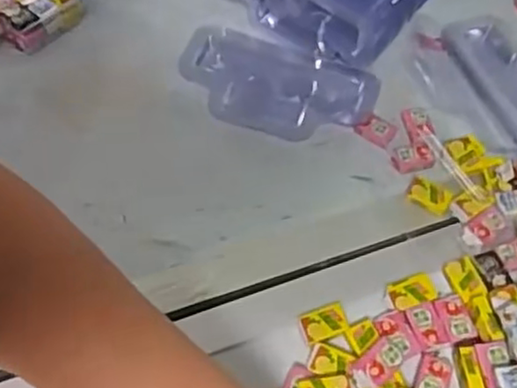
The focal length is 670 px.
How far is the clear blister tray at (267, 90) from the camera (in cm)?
47.3
